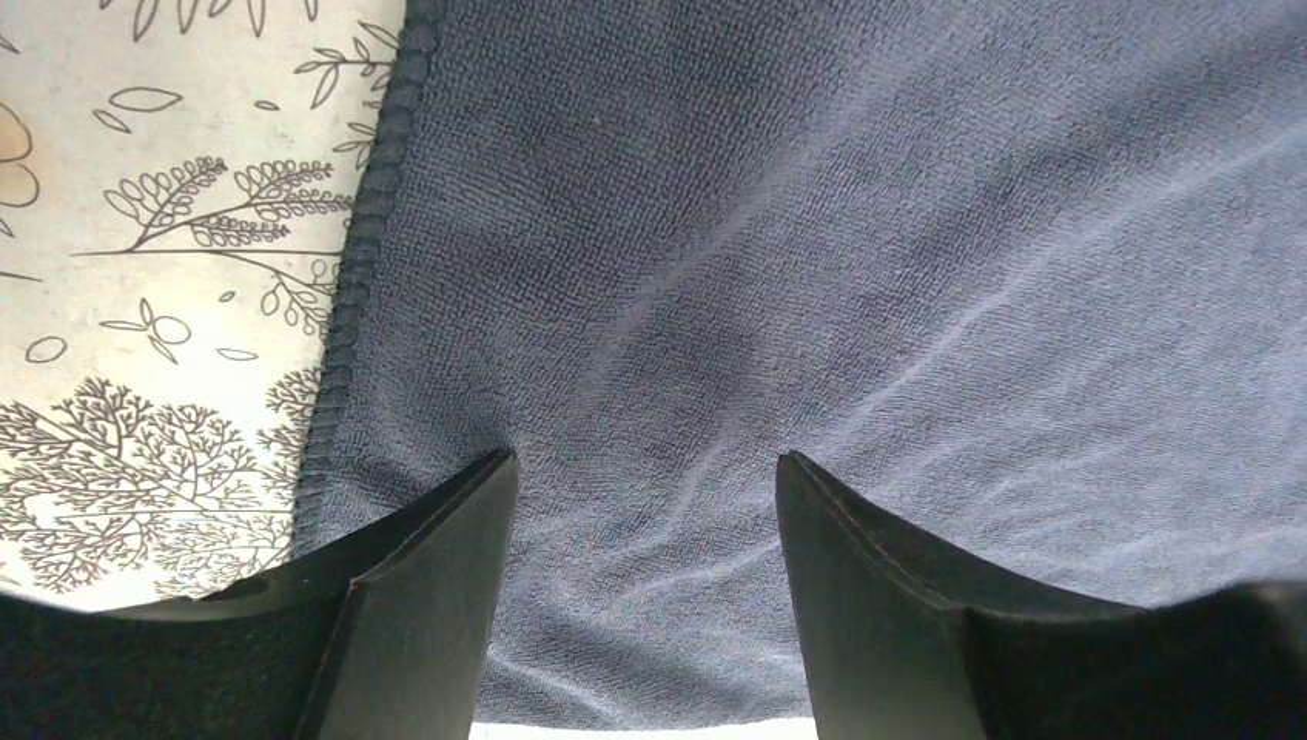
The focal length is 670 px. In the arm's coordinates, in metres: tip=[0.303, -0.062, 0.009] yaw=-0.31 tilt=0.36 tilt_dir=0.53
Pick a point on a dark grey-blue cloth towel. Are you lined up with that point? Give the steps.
Dark grey-blue cloth towel: at (887, 235)
Spot straight below the gripper: (635, 436)
Error right in the image ≈ 0.056 m
Error up in the image ≈ 0.045 m
Image right, in the arm's axes = (cos(yaw), sin(yaw)) = (cos(-0.31), sin(-0.31)) = (0.952, -0.305)
Image up, in the arm's axes = (-sin(yaw), cos(yaw)) = (0.305, 0.952)
Move = error right · image right + error up · image up = 0.056 · (0.952, -0.305) + 0.045 · (0.305, 0.952) = (0.067, 0.026) m
Goal = tip + move = (0.303, -0.062) + (0.067, 0.026) = (0.370, -0.036) m
Length of the move = √(0.067² + 0.026²) = 0.072 m
Lined up (within 0.02 m)? 0.072 ≥ 0.02, so no
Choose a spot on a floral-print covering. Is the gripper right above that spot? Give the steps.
Floral-print covering: at (188, 107)
Spot straight below the gripper: (635, 436)
Error right in the image ≈ -0.068 m
Error up in the image ≈ 0.078 m
Image right, in the arm's axes = (cos(yaw), sin(yaw)) = (cos(-0.31), sin(-0.31)) = (0.952, -0.305)
Image up, in the arm's axes = (-sin(yaw), cos(yaw)) = (0.305, 0.952)
Move = error right · image right + error up · image up = -0.068 · (0.952, -0.305) + 0.078 · (0.305, 0.952) = (-0.041, 0.095) m
Goal = tip + move = (0.303, -0.062) + (-0.041, 0.095) = (0.262, 0.033) m
Length of the move = √((-0.041)² + 0.095²) = 0.103 m
Lined up (within 0.02 m)? 0.103 ≥ 0.02, so no
